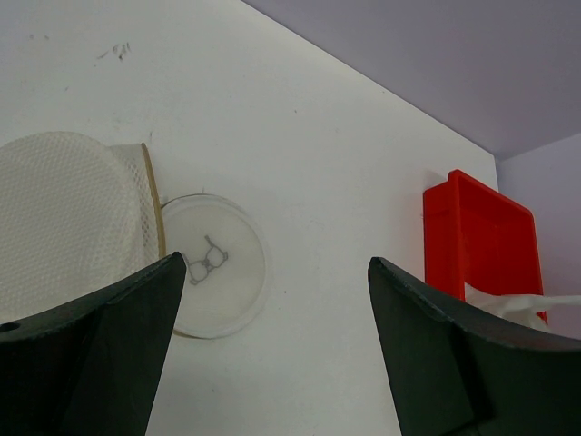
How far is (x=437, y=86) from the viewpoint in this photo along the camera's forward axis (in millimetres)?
680

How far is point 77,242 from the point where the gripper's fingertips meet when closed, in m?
0.186

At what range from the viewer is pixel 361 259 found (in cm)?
55.0

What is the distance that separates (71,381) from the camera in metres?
0.075

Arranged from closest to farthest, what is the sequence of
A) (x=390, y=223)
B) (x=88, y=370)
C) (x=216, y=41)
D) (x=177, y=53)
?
(x=88, y=370), (x=177, y=53), (x=216, y=41), (x=390, y=223)

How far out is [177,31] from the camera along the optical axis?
1.497 feet

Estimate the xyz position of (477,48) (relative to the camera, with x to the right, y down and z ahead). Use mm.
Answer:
(312, -285, 584)

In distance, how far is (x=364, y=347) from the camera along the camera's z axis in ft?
1.686

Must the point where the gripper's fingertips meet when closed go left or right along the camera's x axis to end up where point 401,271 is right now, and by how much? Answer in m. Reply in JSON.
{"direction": "right", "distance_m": 0.044}

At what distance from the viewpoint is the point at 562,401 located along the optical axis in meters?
0.049

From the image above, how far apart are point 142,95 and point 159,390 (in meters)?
0.323

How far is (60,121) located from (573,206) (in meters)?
0.952

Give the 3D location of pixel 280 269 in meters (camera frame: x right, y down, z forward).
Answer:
(-0.011, 0.064, 0.465)

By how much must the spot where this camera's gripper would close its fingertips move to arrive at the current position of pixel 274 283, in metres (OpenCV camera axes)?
(-0.013, 0.063, 0.305)

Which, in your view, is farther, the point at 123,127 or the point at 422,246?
the point at 422,246

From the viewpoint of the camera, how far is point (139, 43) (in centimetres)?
42.3

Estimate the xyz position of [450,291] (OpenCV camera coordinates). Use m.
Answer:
(0.259, 0.113, 0.566)

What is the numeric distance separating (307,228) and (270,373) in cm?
19.6

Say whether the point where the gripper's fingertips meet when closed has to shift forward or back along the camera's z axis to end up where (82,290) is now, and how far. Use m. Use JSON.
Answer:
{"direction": "forward", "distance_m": 0.105}

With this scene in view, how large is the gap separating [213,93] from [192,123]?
0.059 meters

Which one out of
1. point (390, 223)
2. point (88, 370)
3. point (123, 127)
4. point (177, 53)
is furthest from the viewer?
point (390, 223)

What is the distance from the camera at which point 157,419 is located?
0.346 m

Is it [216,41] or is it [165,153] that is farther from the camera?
[216,41]

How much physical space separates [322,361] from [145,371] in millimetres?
394

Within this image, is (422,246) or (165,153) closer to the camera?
(165,153)

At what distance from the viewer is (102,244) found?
0.260 meters

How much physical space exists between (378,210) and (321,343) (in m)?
0.243
